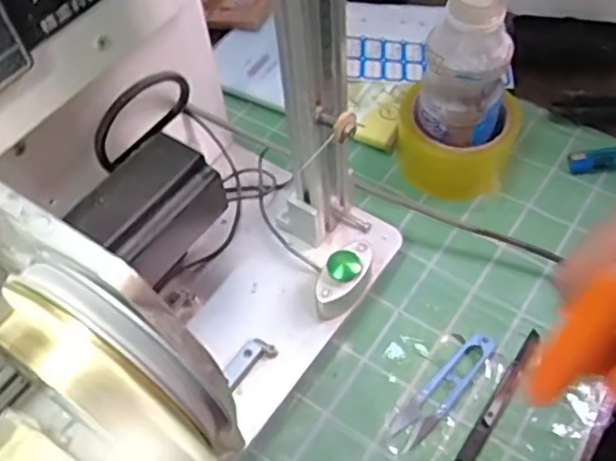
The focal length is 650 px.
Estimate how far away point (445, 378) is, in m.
0.446
